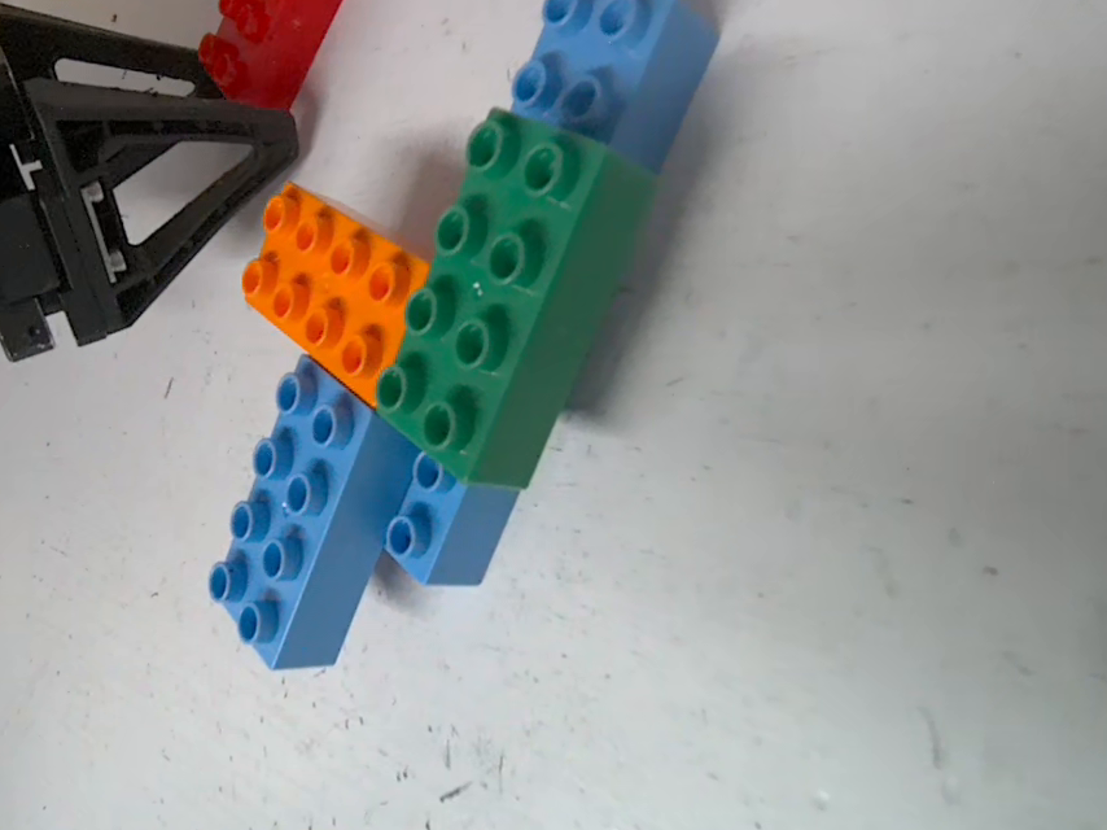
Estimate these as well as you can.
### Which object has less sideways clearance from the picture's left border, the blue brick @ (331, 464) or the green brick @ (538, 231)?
the blue brick

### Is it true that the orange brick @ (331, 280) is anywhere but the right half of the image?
yes

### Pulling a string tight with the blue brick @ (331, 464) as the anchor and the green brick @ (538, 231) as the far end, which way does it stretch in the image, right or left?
right

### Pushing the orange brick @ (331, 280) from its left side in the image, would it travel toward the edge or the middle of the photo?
the middle

